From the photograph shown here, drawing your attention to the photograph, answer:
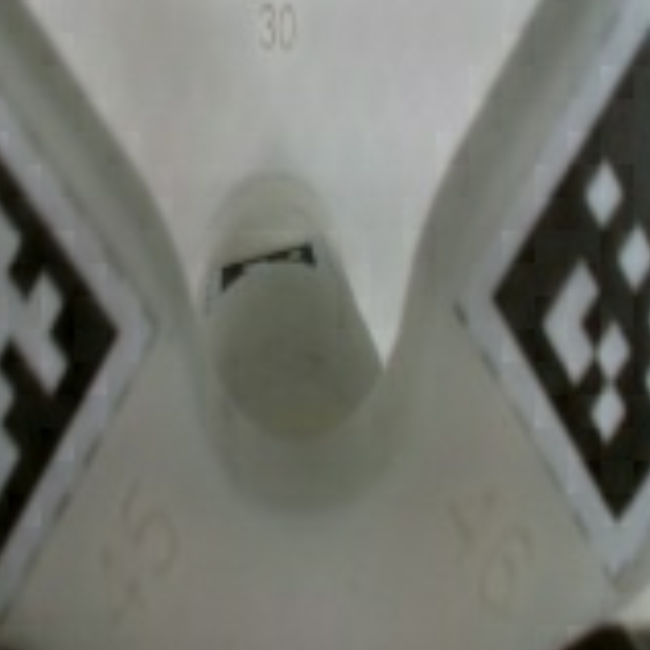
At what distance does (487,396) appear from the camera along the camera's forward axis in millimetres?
61

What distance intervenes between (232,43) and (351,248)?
4.5cm

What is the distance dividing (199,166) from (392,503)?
119 mm

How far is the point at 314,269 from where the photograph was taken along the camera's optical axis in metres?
0.123

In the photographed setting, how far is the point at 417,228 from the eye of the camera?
0.597 ft

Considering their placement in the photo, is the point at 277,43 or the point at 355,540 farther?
the point at 277,43

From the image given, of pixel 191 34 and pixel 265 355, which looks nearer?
pixel 265 355

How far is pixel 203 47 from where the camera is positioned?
0.544ft

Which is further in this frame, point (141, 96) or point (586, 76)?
point (141, 96)

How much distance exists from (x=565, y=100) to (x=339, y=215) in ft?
0.403

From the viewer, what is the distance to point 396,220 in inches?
7.12

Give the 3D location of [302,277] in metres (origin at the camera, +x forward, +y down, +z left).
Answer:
(0.119, -0.005, 0.004)

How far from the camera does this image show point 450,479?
0.207 ft

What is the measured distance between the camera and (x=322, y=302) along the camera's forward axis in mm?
112

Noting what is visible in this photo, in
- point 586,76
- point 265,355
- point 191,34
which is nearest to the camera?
point 586,76

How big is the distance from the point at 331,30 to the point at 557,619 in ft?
0.397

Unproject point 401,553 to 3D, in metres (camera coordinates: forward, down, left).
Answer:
(0.065, 0.013, -0.007)

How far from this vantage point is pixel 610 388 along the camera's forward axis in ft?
0.204

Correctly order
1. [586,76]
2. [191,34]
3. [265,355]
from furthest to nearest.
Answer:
[191,34]
[265,355]
[586,76]

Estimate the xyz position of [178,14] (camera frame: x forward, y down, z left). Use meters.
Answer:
(0.164, -0.045, 0.037)

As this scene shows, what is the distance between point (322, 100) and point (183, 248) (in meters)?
0.044

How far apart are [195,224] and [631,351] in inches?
5.07

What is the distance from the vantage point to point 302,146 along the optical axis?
174mm
